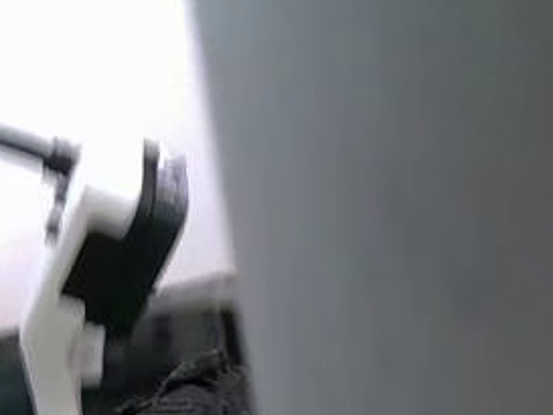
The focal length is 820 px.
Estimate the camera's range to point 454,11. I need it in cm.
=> Somewhere near 4.2 cm.
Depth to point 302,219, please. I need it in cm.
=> Maybe 5.2 cm.
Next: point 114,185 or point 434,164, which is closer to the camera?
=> point 434,164
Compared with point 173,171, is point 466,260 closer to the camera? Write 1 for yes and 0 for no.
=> 1
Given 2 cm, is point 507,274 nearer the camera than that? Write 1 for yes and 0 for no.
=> 0
